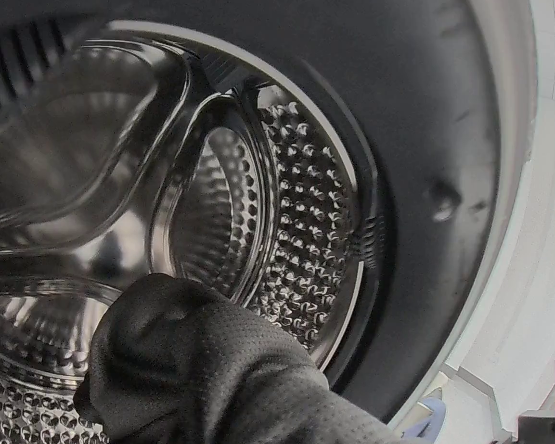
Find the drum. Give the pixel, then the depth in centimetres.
(71, 214), 21 cm
